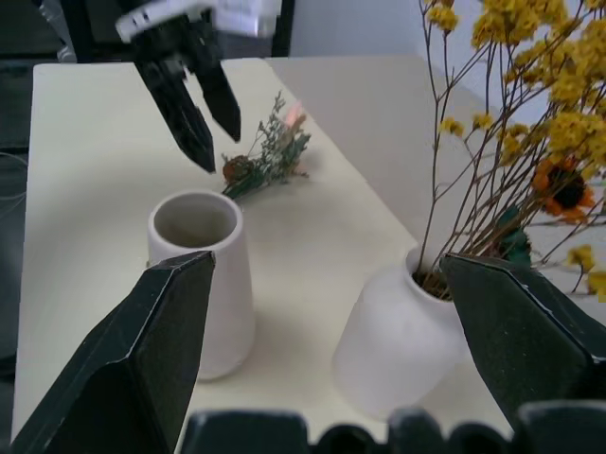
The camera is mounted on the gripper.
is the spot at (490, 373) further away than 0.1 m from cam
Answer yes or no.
no

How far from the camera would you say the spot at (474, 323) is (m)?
0.088

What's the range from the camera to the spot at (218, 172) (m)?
0.476

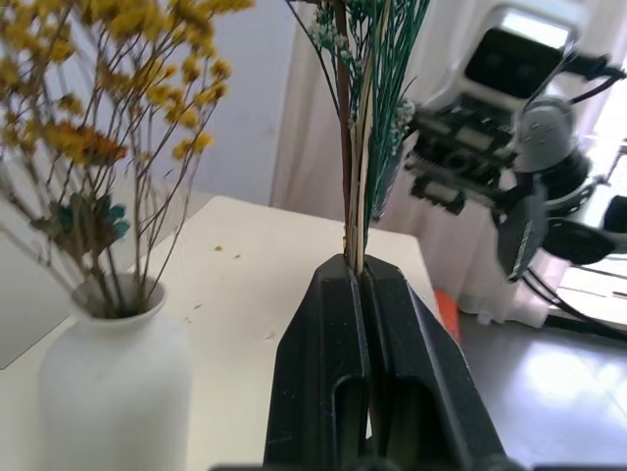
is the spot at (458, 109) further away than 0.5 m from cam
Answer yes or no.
no

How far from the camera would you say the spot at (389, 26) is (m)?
0.085

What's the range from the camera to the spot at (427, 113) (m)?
0.223

